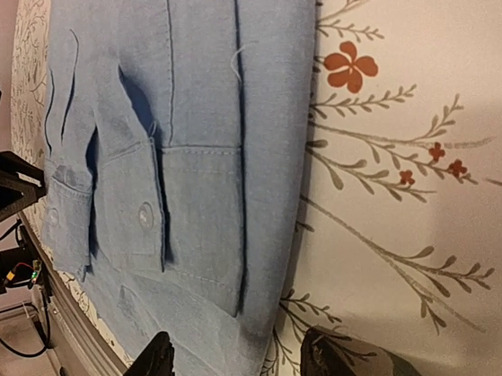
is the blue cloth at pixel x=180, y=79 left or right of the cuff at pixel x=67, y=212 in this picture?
Right.

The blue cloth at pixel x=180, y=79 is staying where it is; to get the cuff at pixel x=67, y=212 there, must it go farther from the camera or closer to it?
Closer.

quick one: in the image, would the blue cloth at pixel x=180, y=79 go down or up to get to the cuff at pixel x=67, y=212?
Down.

